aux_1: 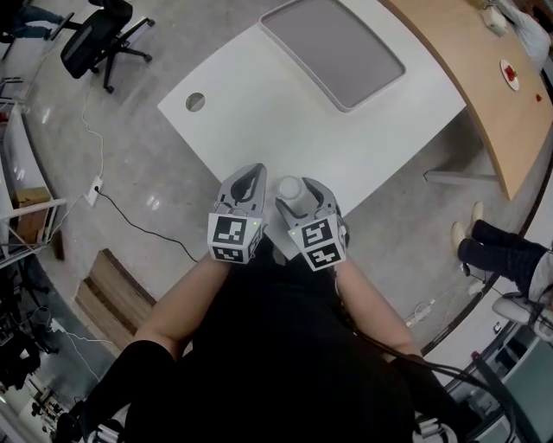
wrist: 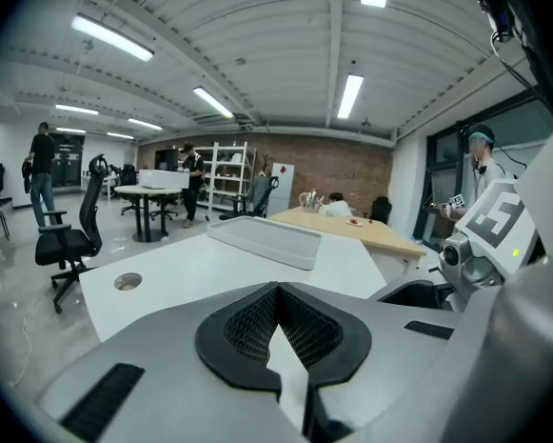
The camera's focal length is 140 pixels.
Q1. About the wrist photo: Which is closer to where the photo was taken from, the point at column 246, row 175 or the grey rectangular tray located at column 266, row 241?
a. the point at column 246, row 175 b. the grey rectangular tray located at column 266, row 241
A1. b

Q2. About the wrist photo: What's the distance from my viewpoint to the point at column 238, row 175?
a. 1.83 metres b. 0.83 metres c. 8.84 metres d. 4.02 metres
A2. d

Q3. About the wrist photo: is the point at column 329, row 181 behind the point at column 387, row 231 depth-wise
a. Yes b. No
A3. a

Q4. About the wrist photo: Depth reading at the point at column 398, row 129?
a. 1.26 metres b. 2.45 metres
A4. b

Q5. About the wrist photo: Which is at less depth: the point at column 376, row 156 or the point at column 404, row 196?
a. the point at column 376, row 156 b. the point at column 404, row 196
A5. b

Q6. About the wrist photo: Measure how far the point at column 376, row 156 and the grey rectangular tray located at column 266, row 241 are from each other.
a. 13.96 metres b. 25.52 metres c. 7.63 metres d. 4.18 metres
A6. d

